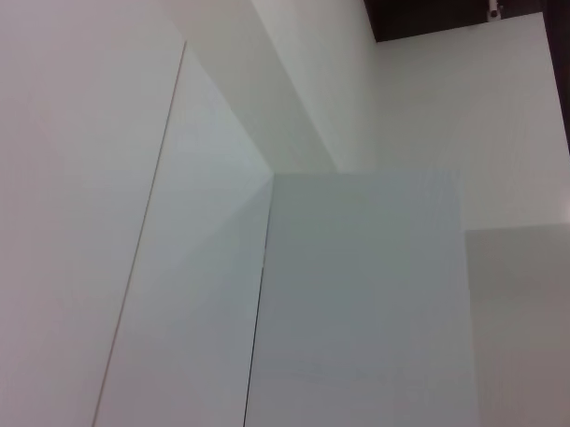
Next: depth of point column 505, row 7 minus depth of point column 309, row 304. (in meters)

Depth difference is 1.47 m.

Say how far point column 356, row 103 is from point column 309, row 304. (in meters)

Approximately 1.31 m.

Relative to the camera, is point column 117, row 391 nearer than point column 493, row 43? Yes or no?

Yes

How much distance separates the camera from point column 356, row 103 in meters?

Around 2.21 m.

Tell me the distance from the camera to point column 553, row 132. (in meters)

It's 2.16 m away.

In three-dimensional space, how far apart are point column 553, row 132 and point column 493, row 43 in meters?

Roughly 0.54 m.

